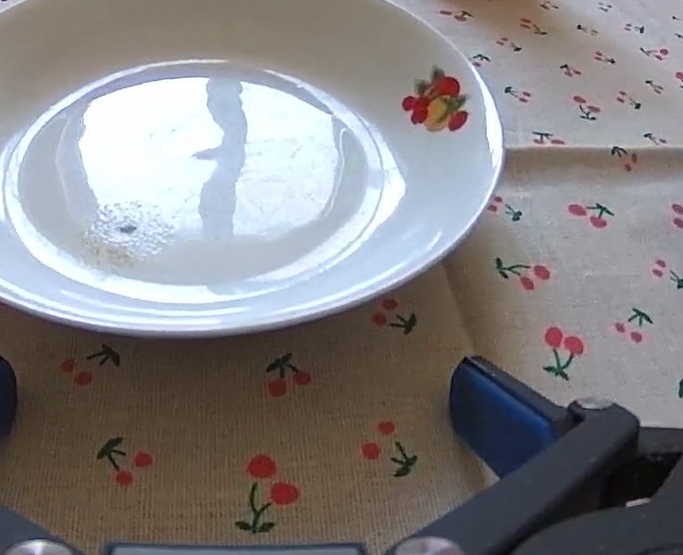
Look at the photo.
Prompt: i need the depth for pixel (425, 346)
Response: 17.0 cm.

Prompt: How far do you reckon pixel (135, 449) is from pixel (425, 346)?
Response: 7.6 cm.

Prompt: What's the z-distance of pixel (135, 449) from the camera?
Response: 14.2 cm.

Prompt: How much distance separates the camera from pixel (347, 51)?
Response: 23.4 cm.

